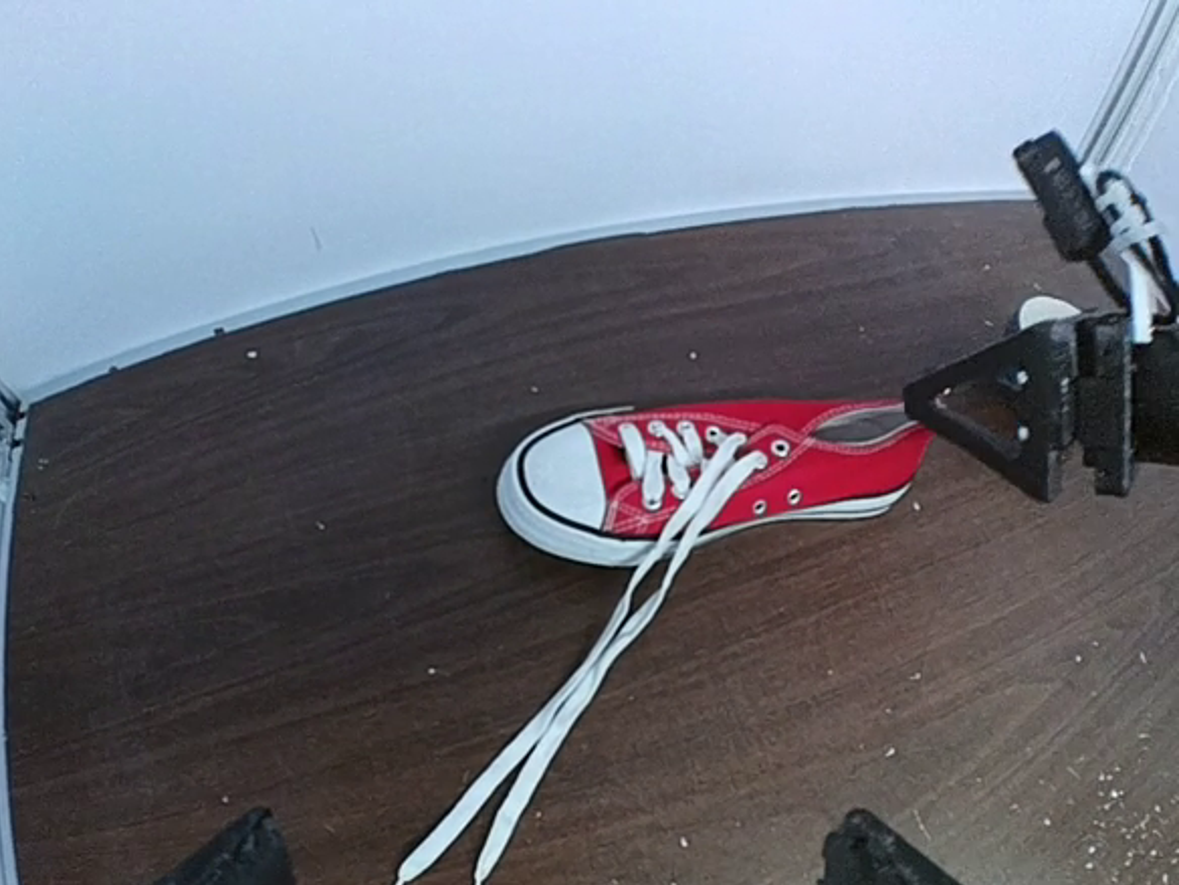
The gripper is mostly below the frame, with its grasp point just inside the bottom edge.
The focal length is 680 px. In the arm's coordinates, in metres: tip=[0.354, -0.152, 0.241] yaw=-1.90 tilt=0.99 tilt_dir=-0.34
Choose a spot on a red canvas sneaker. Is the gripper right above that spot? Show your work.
Red canvas sneaker: at (594, 483)
Spot straight below the gripper: (550, 880)
Error right in the picture ~ 0.020 m
Error up in the picture ~ 0.188 m
Picture right, in the arm's axes = (cos(yaw), sin(yaw)) = (cos(-1.90), sin(-1.90)) = (-0.323, -0.946)
Picture up, in the arm's axes = (-sin(yaw), cos(yaw)) = (0.946, -0.323)
Move = error right * picture right + error up * picture up = 0.020 * (-0.323, -0.946) + 0.188 * (0.946, -0.323) = (0.171, -0.080) m
New position = tip + move = (0.354, -0.152) + (0.171, -0.080) = (0.525, -0.232) m
Distance to move = sqrt(0.171**2 + (-0.080)**2) = 0.189 m
Lined up (within 0.02 m)? 0.189 >= 0.02, so no
